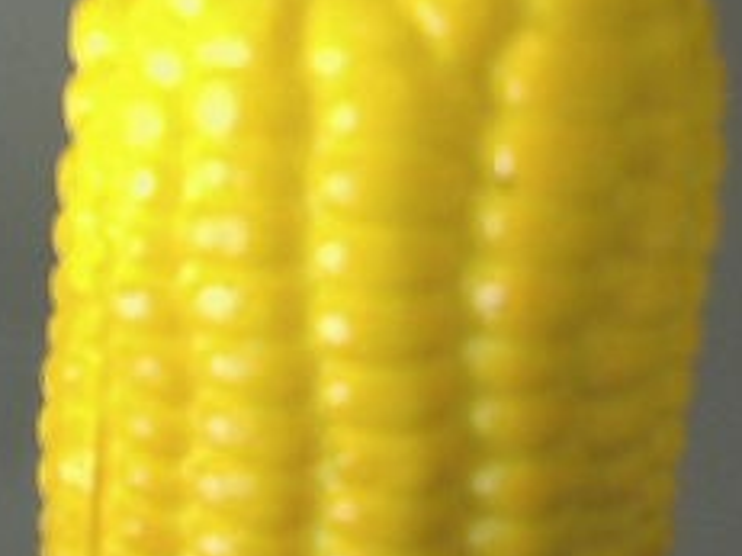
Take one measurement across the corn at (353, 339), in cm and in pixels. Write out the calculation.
Real size ≈ 4.4 cm
Edges: (54, 316), (688, 365)
Size in the image = √((688 - 54)² + (365 - 316)²) = 636 px
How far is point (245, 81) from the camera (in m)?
0.09
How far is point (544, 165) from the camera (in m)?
0.09
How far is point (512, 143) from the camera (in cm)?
9.2
